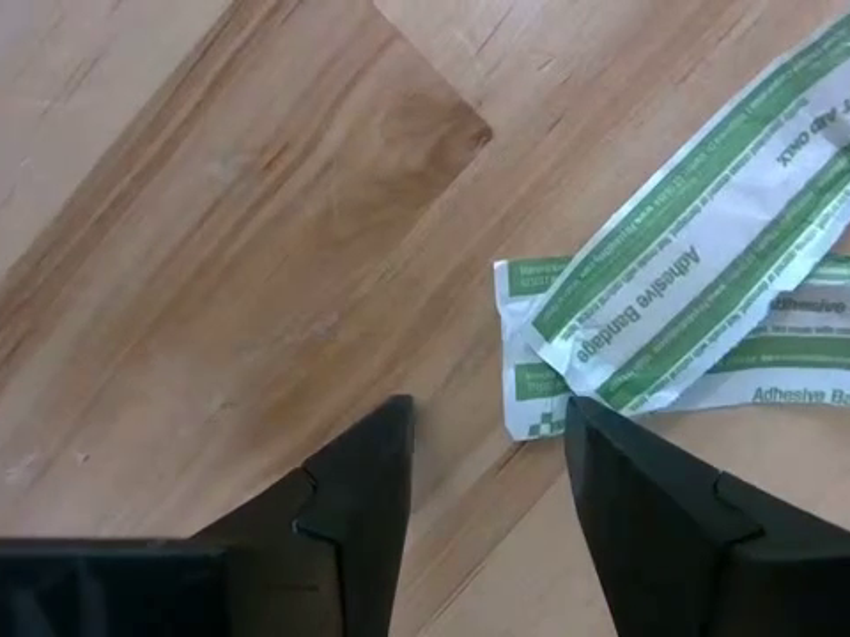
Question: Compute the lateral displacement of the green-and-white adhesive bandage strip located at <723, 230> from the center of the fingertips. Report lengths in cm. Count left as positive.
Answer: -3.6

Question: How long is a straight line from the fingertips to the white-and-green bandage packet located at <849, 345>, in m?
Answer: 0.064

